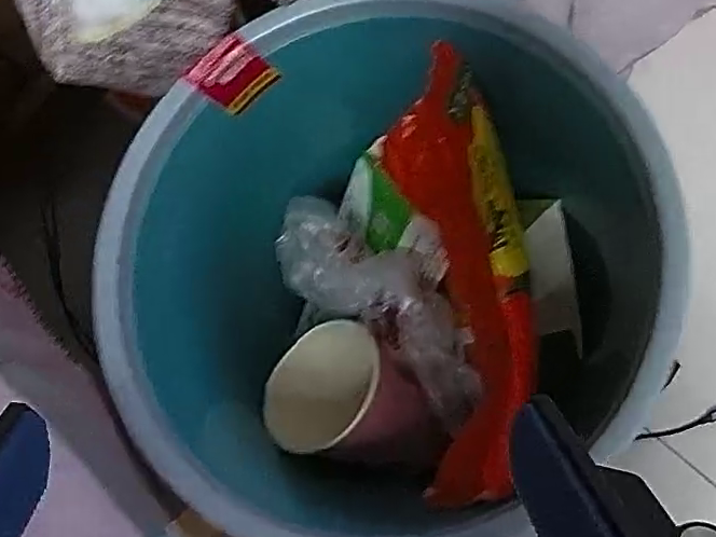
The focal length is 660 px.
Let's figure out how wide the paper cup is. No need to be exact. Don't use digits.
eight centimetres
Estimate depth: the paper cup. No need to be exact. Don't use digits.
thirty-two centimetres
